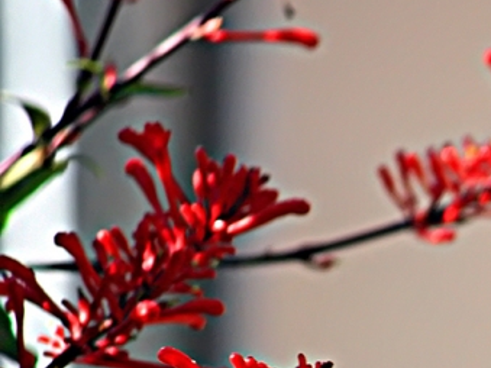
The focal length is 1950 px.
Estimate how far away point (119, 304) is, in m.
0.41
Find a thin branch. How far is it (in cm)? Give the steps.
Location: (274, 258)
Opposite edges: (31, 267), (439, 219)
Size in pixels = sqrt((439 - 31)**2 + (267 - 219)**2) = 411 px
Actual size ~ 10.0 cm
Depth = focal length * actual size / size in pixels = 1950 * 10.0 / 411 = 47.4 cm
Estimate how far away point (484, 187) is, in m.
0.45
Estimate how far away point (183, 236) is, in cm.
41.0
